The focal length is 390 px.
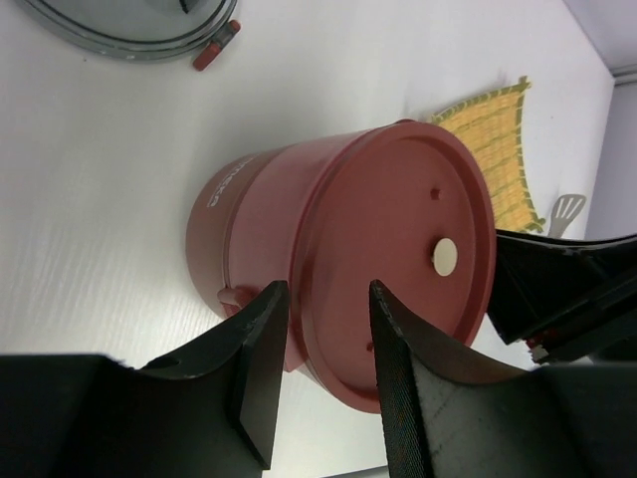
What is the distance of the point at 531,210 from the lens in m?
0.569

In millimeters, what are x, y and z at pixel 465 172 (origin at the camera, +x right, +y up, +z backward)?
(78, 37, -214)

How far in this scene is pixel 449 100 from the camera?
18.07 inches

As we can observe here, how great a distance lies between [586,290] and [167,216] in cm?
26.9

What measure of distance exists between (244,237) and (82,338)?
14.9 centimetres

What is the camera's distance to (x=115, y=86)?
0.252 meters

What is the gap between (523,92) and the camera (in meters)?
0.508

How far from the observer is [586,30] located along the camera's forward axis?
2.177 feet

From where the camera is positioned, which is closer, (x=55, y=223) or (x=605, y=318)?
(x=605, y=318)

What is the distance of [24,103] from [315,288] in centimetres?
20.7

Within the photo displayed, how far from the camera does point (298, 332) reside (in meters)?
0.157

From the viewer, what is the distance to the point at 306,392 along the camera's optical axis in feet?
1.220

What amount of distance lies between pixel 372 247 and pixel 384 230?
0.036 feet

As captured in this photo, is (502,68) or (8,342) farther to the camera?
(502,68)

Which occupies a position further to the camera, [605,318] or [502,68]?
[502,68]

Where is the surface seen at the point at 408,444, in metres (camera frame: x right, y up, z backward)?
(0.016, -0.039, -0.073)

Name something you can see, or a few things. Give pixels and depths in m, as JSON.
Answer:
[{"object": "lunch box", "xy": [328, 219], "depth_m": 0.163}]

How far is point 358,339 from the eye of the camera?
18.6 centimetres
